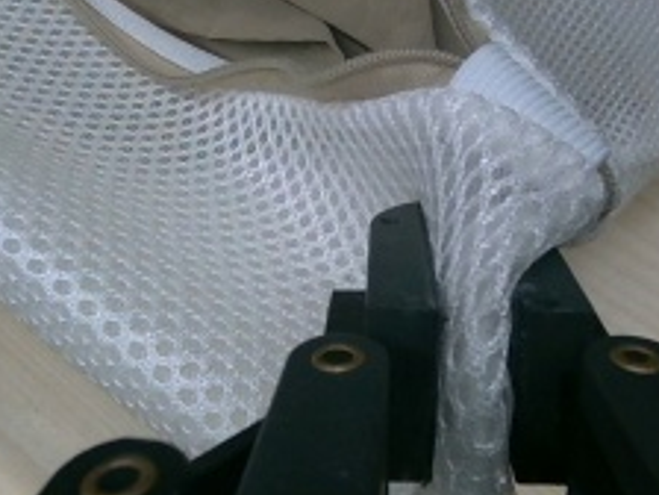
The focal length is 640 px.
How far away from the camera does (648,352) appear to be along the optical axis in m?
0.069

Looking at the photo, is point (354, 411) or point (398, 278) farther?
point (398, 278)

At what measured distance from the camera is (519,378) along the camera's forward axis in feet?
0.255

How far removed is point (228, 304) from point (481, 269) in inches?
2.54

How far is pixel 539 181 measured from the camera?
0.305 feet

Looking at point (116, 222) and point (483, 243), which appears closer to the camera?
point (483, 243)

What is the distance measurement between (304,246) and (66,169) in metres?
0.066

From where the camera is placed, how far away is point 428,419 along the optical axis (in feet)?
0.264

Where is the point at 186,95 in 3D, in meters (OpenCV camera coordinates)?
(-0.039, -0.042, 0.178)

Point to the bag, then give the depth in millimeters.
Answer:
(139, 204), 161 millimeters

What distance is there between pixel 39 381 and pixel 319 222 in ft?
0.653

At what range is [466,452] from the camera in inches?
3.12

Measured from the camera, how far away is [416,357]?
3.11 inches

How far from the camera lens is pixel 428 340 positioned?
7.8 centimetres

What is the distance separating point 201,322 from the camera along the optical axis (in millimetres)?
130

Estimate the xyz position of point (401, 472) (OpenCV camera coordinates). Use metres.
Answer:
(0.009, 0.029, 0.082)

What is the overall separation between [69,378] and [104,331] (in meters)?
0.185

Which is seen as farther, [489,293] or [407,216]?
[407,216]
